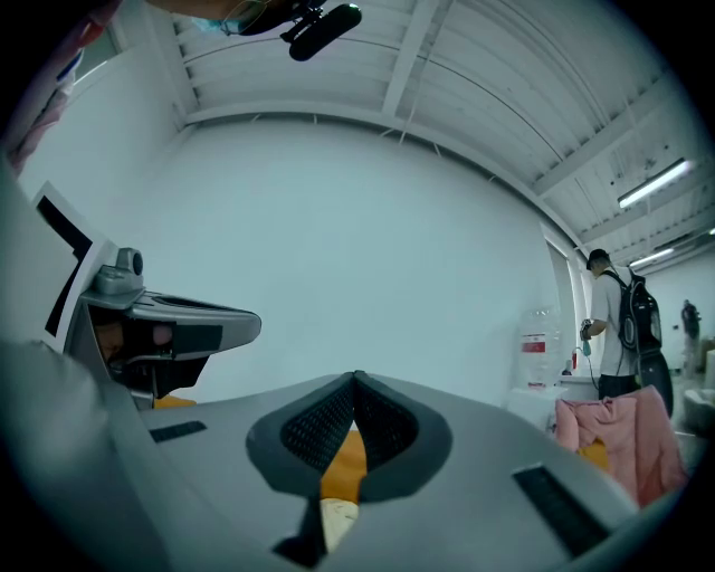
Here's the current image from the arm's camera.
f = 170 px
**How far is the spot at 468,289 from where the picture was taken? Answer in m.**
0.874 m.

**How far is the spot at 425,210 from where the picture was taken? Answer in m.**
0.953 m.

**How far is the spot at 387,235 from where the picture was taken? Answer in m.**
0.853 m.

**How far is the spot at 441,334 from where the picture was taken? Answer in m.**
0.777 m.

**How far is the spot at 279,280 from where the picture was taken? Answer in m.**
0.697 m.

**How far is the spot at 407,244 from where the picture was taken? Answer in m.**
0.864 m.

